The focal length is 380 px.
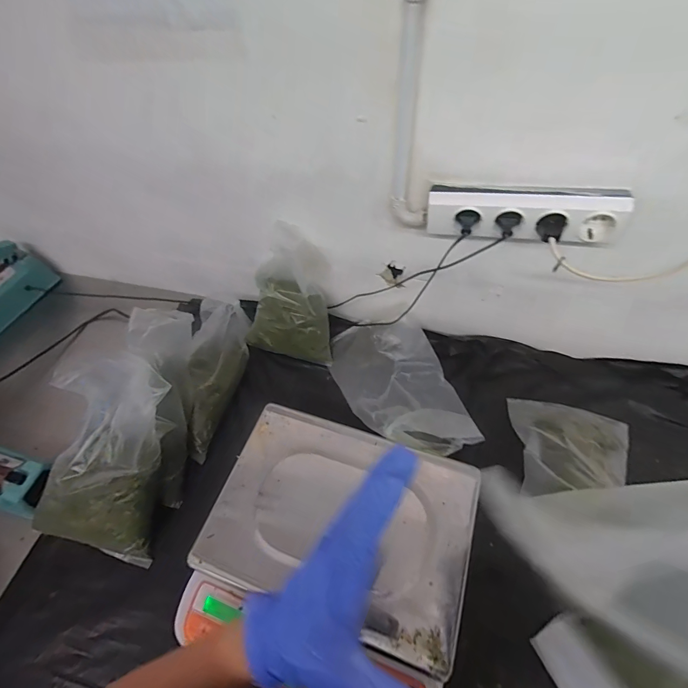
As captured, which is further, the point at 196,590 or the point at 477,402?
the point at 477,402

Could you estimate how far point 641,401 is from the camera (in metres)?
0.657

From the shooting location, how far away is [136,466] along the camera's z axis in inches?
20.33

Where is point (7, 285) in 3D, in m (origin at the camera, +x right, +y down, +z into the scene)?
(-0.735, -0.128, 0.830)

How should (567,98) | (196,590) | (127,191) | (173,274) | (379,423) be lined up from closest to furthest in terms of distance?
(567,98) < (196,590) < (379,423) < (127,191) < (173,274)

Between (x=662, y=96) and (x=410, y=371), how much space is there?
0.481 metres

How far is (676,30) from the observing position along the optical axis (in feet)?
1.191

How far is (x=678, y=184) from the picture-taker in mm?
443

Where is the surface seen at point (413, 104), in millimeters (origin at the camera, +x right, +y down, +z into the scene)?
(83, -285, 451)

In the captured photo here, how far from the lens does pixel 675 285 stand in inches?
23.37

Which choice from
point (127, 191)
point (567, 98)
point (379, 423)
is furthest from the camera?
point (127, 191)

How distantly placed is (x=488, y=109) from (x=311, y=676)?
56.8 centimetres

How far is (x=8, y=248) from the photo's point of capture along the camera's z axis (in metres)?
0.816

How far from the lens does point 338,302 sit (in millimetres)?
732

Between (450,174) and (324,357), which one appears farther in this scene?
(324,357)

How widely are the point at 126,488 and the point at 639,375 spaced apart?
33.90 inches

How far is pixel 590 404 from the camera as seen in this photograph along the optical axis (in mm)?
665

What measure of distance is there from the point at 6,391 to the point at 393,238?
794 millimetres

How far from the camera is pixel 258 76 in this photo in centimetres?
48.0

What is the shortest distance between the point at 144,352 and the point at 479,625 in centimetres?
58.5

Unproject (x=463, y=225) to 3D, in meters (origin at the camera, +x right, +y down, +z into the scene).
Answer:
(0.162, -0.160, 0.513)

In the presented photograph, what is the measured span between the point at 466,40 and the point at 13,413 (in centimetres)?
102.0
